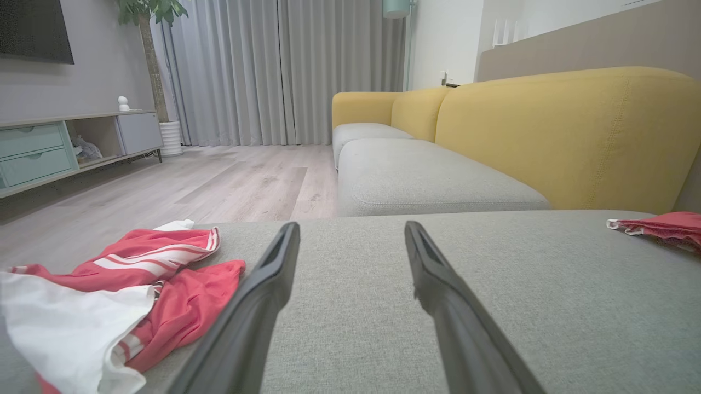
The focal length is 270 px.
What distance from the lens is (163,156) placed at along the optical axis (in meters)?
2.868

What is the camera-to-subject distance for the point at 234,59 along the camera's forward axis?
128.98 inches

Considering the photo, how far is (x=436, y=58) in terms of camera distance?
2.359 metres

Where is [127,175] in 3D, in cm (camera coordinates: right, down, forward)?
(-184.4, -27.4, 214.8)

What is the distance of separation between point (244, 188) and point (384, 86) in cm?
253.1

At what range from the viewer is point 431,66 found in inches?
98.22

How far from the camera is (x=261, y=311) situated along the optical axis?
0.221 ft

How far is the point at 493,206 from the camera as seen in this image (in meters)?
0.675

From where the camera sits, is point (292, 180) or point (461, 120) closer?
point (461, 120)

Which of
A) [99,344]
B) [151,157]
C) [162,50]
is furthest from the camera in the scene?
[162,50]

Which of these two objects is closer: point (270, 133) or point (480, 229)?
point (480, 229)

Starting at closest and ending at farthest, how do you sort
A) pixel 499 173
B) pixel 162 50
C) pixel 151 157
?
pixel 499 173 → pixel 151 157 → pixel 162 50

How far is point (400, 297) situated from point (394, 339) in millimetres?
50

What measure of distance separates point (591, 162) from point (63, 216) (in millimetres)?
2313

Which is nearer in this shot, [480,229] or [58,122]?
[480,229]

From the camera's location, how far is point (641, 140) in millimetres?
605

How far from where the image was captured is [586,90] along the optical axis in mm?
680

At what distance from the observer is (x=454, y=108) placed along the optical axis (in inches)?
56.10

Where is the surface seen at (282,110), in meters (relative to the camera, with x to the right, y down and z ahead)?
(-0.900, -1.302, 3.523)

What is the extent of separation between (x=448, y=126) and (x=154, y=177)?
2.209 m

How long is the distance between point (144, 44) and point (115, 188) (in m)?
1.704

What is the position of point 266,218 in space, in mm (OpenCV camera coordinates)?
(-442, 50, 1399)

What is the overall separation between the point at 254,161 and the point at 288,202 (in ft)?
4.195
